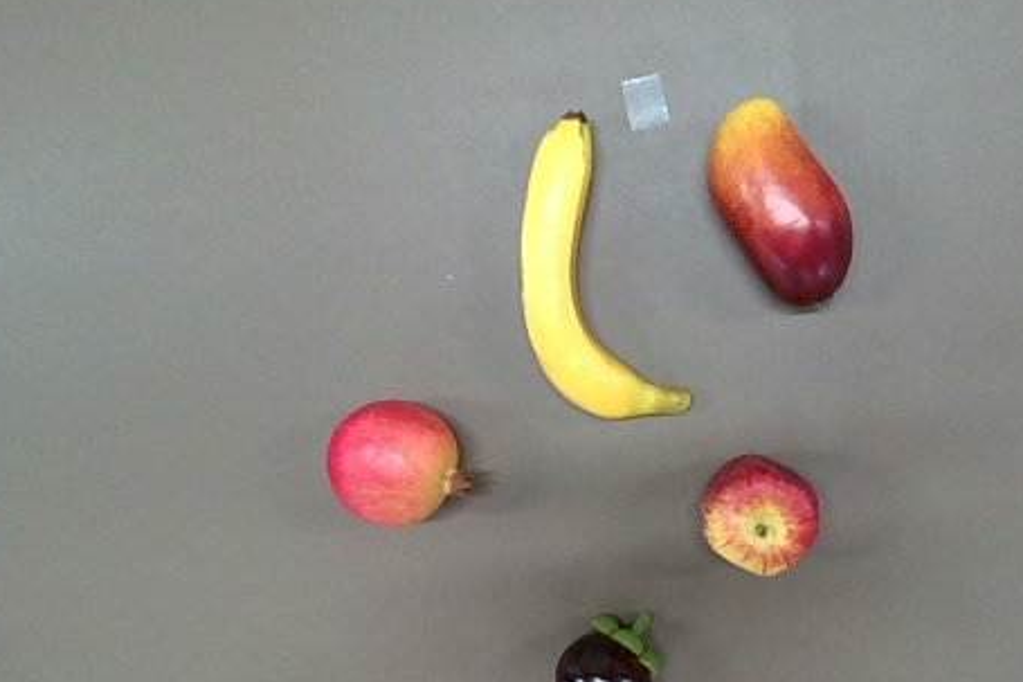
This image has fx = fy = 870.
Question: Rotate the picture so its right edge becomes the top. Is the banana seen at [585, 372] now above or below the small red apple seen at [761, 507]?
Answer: Below

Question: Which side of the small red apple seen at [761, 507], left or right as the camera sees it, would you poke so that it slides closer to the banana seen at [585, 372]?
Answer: Right

